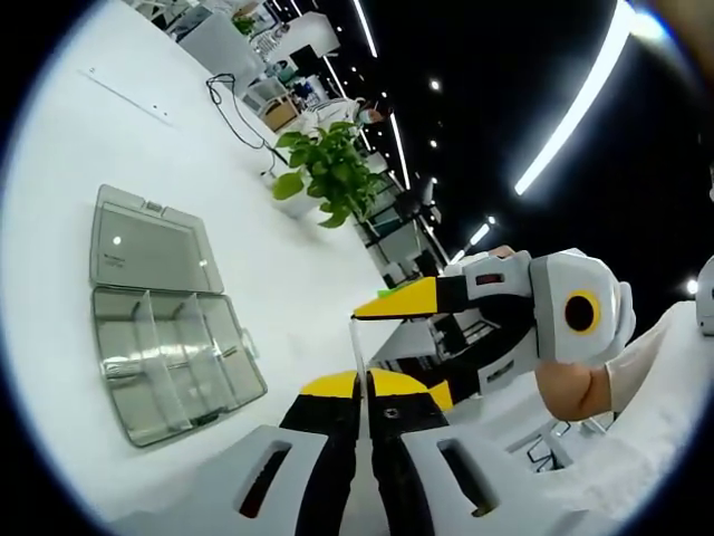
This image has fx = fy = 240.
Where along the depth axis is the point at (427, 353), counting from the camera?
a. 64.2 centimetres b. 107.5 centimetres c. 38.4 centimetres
b
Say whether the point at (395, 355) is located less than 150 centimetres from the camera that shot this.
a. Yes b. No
a
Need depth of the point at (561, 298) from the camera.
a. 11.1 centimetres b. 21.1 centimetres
a
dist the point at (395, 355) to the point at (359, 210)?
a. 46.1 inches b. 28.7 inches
b
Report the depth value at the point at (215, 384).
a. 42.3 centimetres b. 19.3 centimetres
b
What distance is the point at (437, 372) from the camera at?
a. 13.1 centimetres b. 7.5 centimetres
a
